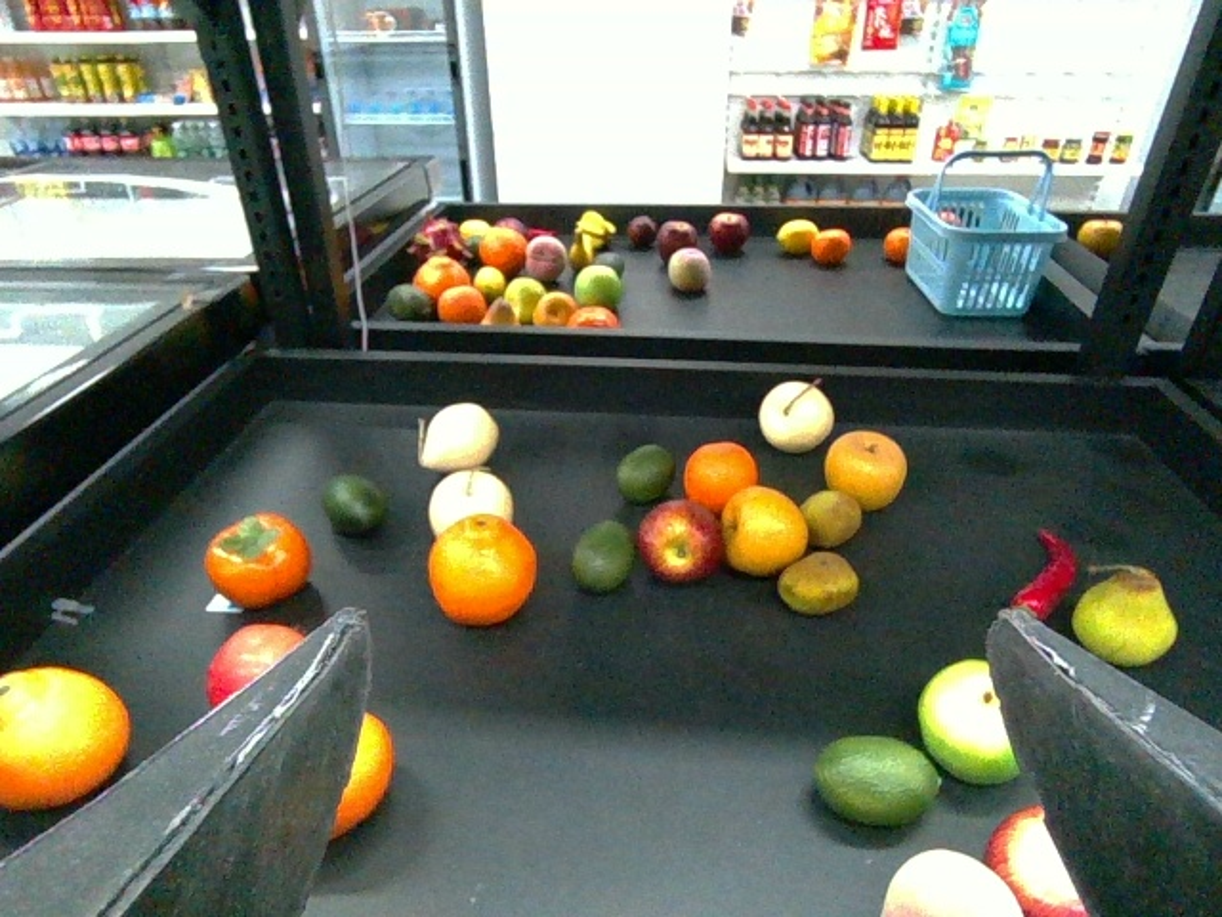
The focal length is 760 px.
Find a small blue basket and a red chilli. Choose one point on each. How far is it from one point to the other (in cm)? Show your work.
Small blue basket: at (984, 239), depth ~ 134.5 cm
Red chilli: at (1045, 575), depth ~ 73.7 cm
Gap in the image plane ~ 56.6 cm
Depth gap = 134.5 - 73.7 = 60.8 cm
Straight-line distance = sqrt(gap in the image plane**2 + depth gap**2) = sqrt(56.6**2 + 60.8**2) = 83.1 cm
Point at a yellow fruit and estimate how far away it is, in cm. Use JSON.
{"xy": [795, 235], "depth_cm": 174.7}
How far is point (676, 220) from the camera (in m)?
1.907
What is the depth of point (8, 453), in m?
0.749
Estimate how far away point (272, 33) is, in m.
0.956
